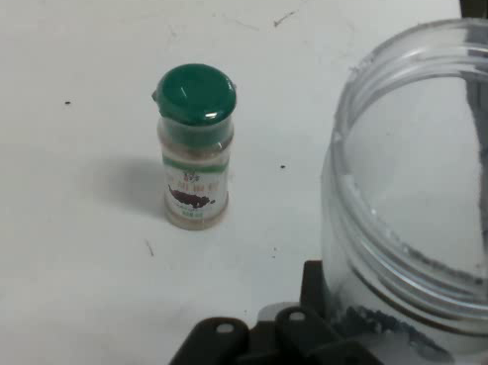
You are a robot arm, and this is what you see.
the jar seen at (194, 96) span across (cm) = 3.4
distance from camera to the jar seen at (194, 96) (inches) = 11.1
